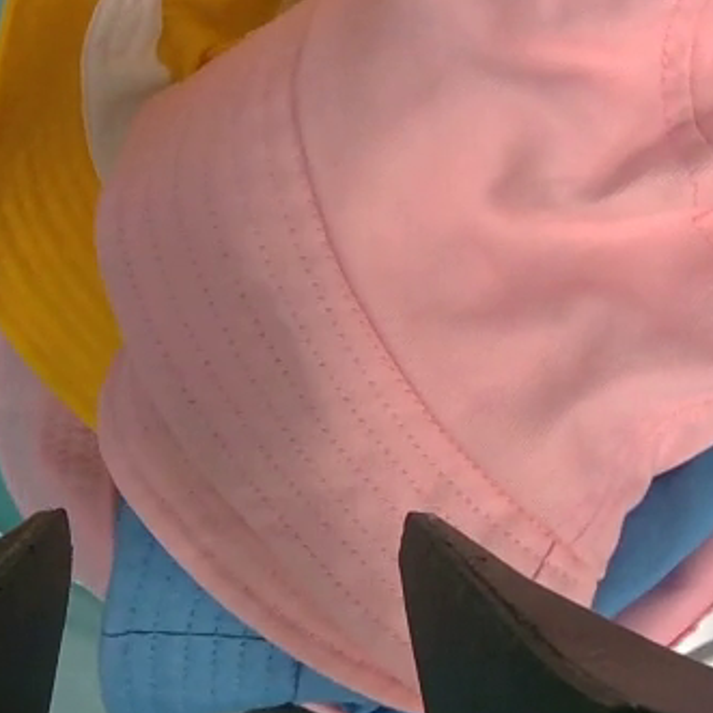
**Is the pink hat seen at <539, 203> found on the right side of the jaws from the camera's view?
A. Yes
B. No**
A

**how far is the pink hat seen at <539, 203> in front of gripper along the direction its pointing
A. 279 mm
B. 551 mm
C. 141 mm
D. 72 mm**
D

